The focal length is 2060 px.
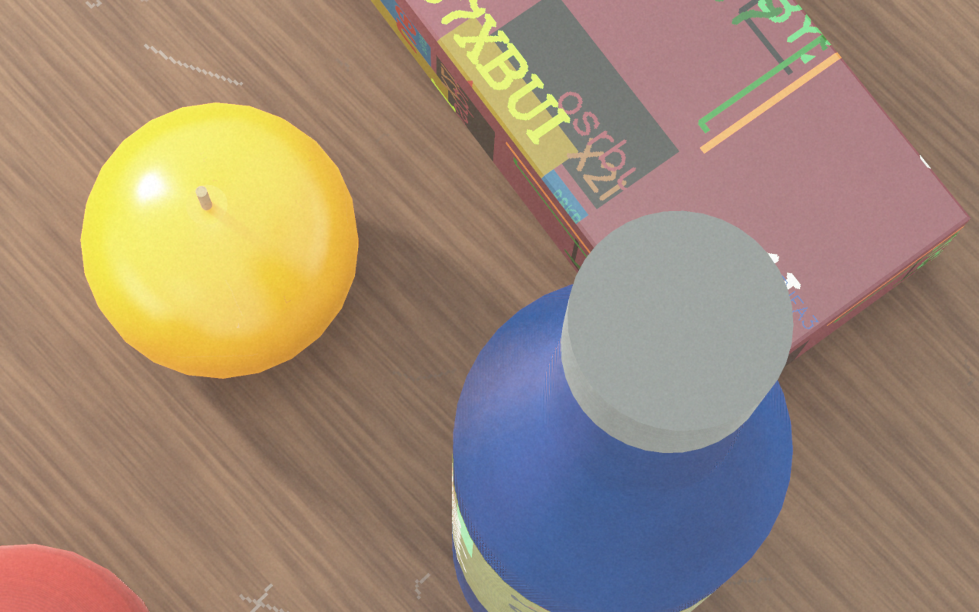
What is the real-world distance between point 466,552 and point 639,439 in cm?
13.9

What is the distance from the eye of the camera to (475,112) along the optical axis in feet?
1.65

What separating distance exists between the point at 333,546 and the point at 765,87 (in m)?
0.15

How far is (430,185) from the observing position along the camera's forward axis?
0.52 m

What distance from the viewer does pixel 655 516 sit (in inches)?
12.87

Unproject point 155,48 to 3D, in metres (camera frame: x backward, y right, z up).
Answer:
(-0.526, -0.085, 0.066)

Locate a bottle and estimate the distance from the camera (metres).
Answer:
(627,428), 0.277 metres

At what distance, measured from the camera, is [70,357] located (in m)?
0.51

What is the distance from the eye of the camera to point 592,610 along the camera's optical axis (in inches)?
14.09

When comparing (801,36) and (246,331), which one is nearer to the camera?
(246,331)

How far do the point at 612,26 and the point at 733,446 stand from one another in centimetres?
19.0

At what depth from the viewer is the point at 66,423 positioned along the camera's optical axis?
0.50m

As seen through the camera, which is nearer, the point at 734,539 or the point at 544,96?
the point at 734,539

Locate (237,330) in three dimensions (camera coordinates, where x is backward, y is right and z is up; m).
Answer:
(-0.460, -0.056, -0.005)

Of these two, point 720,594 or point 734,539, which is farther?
point 720,594

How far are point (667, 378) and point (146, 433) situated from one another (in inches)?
10.04

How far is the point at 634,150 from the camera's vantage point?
1.592 feet

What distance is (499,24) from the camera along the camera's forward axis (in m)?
0.49
